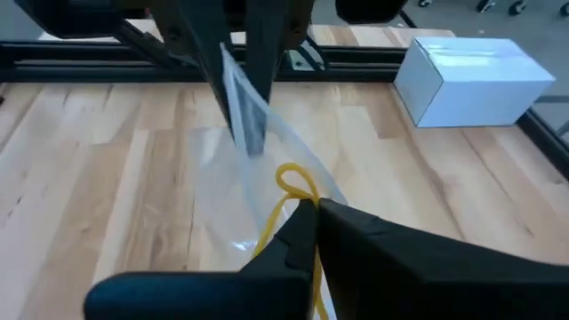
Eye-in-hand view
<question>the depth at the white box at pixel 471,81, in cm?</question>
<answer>I'd say 34.7 cm.</answer>
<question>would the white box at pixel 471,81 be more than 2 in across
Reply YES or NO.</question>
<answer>YES.</answer>
